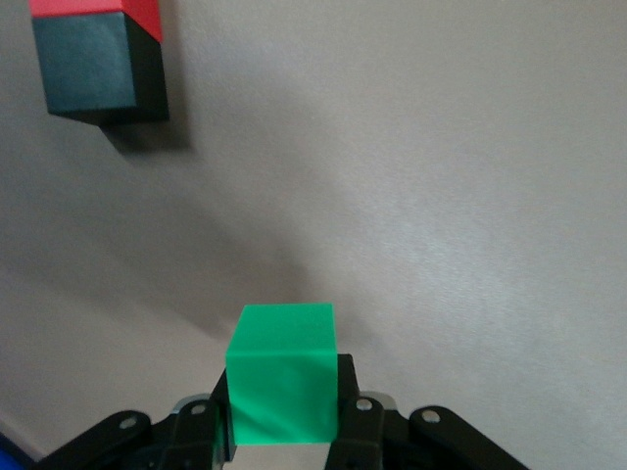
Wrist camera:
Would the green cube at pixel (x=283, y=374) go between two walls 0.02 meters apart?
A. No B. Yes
A
